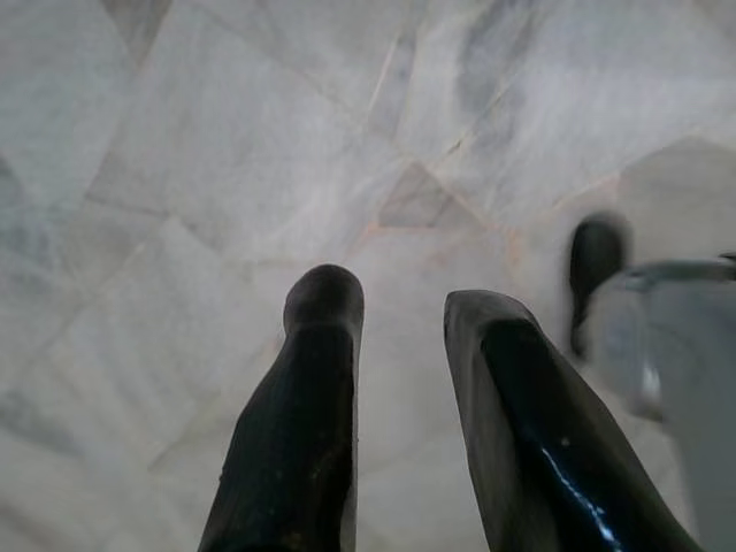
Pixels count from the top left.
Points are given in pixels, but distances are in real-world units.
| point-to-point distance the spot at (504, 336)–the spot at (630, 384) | 23.3 cm. |
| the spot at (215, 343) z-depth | 69.8 cm. |
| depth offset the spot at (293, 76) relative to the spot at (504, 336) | 53.2 cm. |
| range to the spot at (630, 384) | 25.9 cm. |
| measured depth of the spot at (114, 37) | 64.5 cm. |
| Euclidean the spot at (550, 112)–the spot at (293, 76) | 32.2 cm. |
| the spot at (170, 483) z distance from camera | 79.2 cm. |
